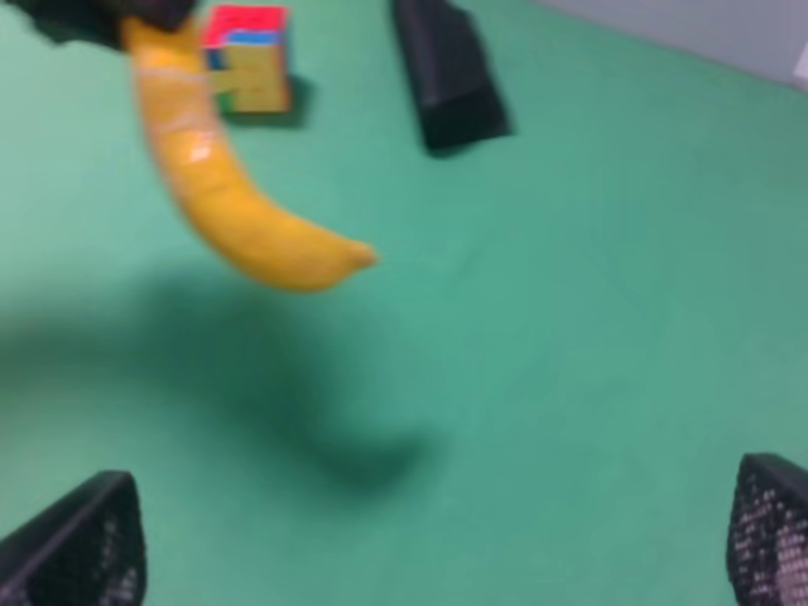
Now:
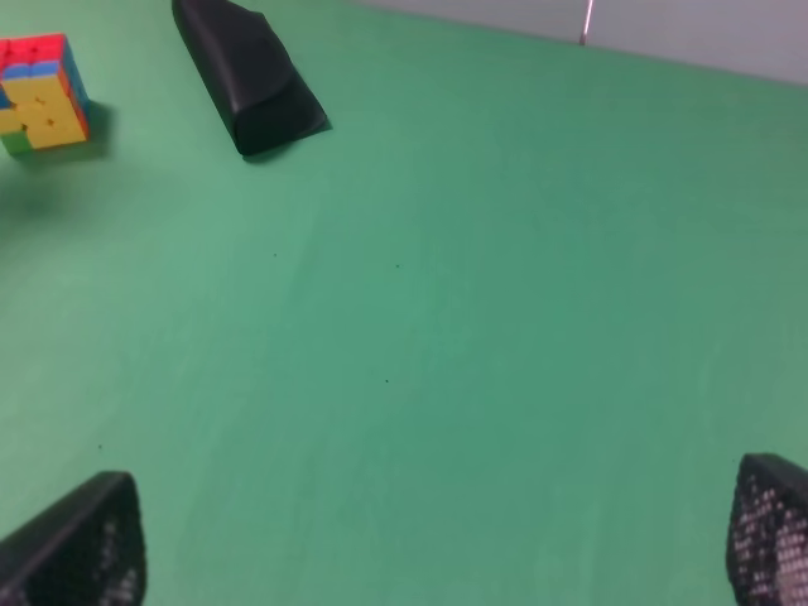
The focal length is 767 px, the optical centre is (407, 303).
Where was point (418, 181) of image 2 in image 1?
[596, 200]
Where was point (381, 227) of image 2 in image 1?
[550, 240]
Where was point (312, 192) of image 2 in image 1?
[487, 194]
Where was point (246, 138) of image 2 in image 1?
[435, 131]
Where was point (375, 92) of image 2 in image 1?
[568, 105]
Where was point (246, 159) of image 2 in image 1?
[431, 152]
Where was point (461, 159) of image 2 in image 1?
[645, 185]
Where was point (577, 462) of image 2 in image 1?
[716, 520]
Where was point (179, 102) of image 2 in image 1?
[377, 88]
